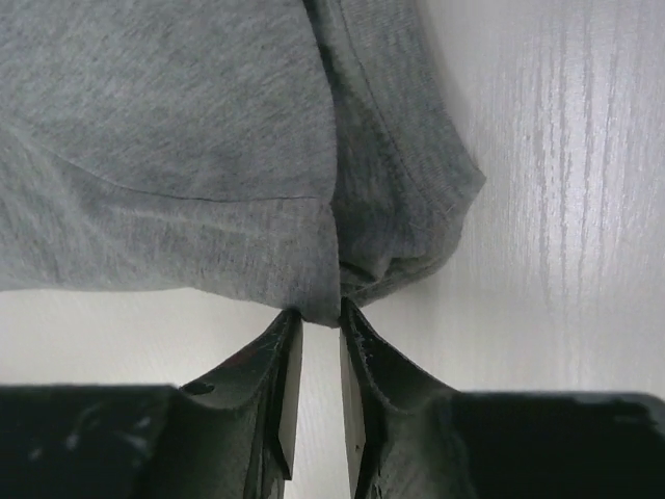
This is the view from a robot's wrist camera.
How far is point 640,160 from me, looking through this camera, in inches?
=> 4.5 inches.
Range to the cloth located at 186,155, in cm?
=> 13.6 centimeters.
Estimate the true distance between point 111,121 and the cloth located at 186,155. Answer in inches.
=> 1.1 inches.
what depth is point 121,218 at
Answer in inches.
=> 5.8 inches.
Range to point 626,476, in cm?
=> 3.0 centimeters.
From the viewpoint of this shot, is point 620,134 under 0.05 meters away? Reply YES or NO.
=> NO.
